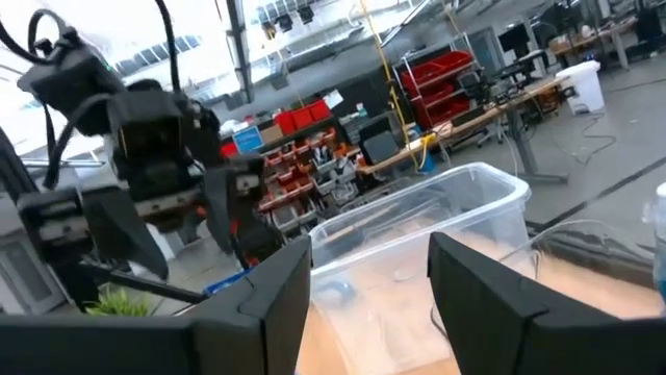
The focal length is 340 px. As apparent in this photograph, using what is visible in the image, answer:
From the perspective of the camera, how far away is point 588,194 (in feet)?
7.426

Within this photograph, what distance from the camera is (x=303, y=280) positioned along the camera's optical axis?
8.9 cm

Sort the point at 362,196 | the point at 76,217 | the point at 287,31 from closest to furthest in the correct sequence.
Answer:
the point at 76,217 < the point at 362,196 < the point at 287,31

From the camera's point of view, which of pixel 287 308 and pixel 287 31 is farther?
pixel 287 31

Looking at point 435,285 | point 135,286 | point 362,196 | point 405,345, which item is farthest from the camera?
point 362,196

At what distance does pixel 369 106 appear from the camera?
4.992 metres

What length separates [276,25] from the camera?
4575 mm

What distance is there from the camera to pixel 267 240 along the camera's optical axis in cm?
76.2

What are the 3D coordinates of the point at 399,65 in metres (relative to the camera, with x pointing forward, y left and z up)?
(4.964, -0.946, 1.844)

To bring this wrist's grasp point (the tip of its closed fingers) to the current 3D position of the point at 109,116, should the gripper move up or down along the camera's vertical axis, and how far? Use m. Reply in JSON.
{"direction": "up", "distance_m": 0.078}

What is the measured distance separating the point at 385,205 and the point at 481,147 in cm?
446.8

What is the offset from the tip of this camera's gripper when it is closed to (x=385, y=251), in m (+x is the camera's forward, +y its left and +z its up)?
(0.204, -0.036, -0.039)

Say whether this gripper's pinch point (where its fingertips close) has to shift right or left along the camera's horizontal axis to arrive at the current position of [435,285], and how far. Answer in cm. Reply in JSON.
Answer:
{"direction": "right", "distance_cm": 1.9}

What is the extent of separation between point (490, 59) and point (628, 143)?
265.8 centimetres

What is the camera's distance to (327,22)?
15.278 ft

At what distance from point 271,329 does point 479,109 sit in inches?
113.79

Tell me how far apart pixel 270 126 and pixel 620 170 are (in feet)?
8.213

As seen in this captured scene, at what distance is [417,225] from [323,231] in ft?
0.449

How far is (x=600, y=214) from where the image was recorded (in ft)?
6.499

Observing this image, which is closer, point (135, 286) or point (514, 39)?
point (135, 286)

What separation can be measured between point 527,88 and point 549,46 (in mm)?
2763

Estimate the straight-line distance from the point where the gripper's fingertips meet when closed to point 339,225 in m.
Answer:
0.386

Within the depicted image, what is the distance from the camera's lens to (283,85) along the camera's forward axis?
486.8 cm

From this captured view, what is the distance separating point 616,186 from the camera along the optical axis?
218.9 centimetres

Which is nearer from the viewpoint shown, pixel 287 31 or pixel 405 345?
pixel 405 345

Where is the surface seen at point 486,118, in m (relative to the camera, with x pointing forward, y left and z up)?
(2.519, -1.138, 0.538)

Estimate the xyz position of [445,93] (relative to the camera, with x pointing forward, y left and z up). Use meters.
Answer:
(4.884, -1.613, 1.406)
